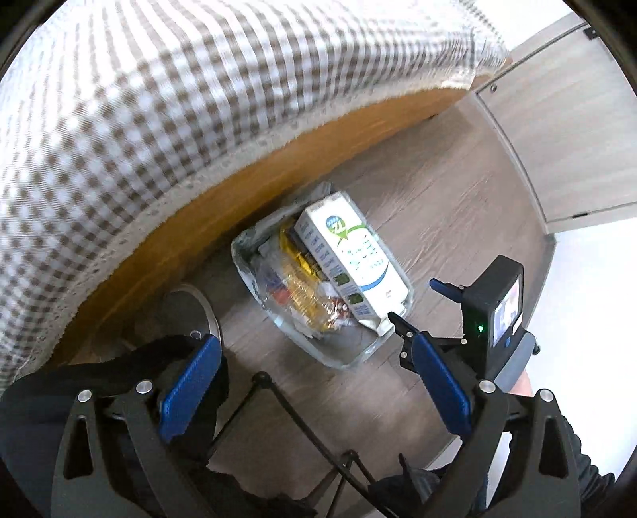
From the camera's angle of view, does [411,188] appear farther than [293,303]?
Yes

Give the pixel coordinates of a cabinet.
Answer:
(565,120)

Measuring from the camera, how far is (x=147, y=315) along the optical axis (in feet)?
1.654

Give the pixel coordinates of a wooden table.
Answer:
[251,181]

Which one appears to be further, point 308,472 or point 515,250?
point 515,250

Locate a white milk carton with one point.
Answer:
(350, 255)

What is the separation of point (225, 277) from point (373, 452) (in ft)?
2.421

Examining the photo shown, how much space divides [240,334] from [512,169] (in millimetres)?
1507

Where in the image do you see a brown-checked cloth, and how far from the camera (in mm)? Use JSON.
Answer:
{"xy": [159, 99], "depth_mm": 107}

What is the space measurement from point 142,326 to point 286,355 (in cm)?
39.2

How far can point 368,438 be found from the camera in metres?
0.638

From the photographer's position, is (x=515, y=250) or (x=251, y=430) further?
(x=515, y=250)

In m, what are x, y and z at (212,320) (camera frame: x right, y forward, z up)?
(-0.259, 0.549, -0.131)

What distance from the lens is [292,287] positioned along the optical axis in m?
0.545

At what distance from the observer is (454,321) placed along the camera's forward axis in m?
0.723

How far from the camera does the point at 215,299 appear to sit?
0.566 meters

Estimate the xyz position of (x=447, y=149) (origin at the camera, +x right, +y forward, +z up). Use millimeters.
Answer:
(515, 792, 466)

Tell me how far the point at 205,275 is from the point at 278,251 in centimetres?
19.8

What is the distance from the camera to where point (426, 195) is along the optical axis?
73.1 centimetres

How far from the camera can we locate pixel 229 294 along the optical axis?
57.6 cm

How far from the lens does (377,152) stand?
69.4 cm
